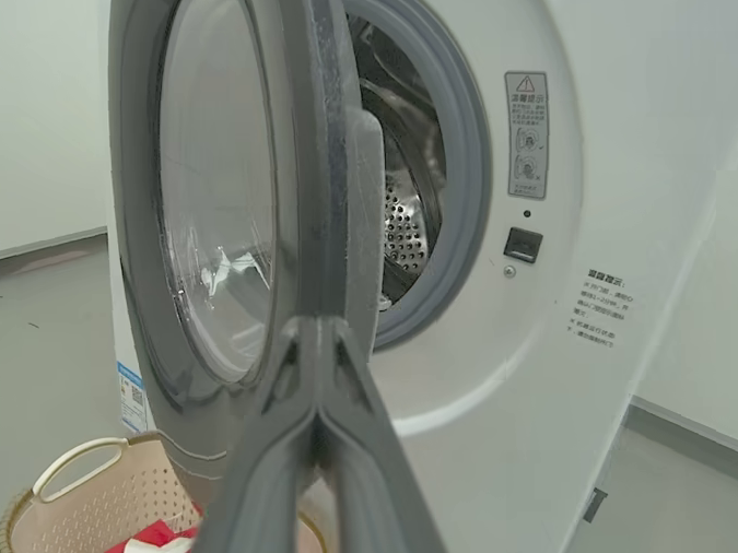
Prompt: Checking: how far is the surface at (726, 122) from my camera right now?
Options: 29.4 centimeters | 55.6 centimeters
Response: 29.4 centimeters

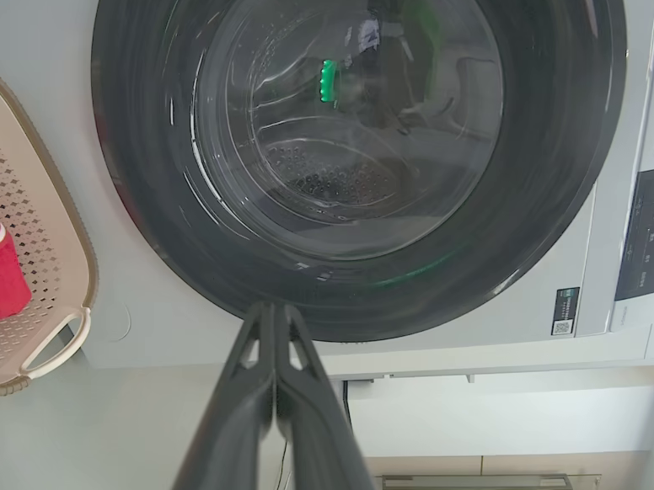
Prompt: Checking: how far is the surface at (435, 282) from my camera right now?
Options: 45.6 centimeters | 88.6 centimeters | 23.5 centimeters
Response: 45.6 centimeters

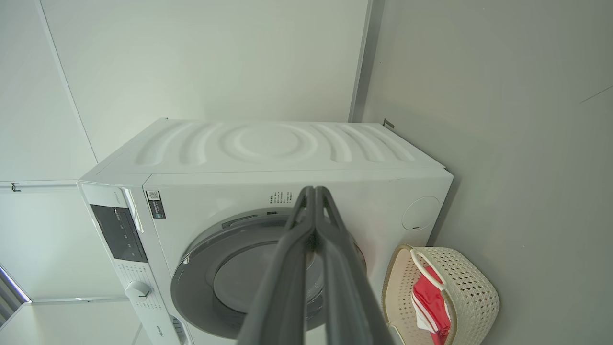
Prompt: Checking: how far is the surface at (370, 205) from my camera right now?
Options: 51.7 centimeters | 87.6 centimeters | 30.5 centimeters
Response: 51.7 centimeters

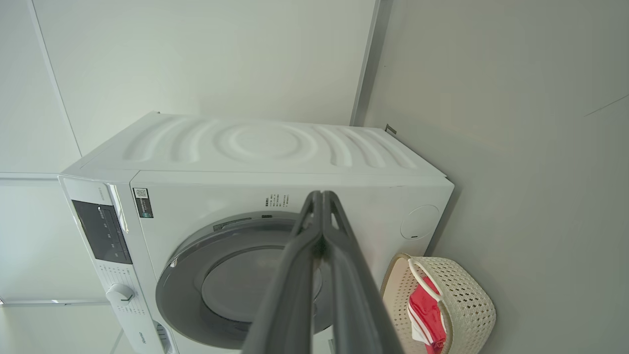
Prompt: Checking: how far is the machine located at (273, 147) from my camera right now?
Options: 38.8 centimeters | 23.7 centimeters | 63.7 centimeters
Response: 63.7 centimeters

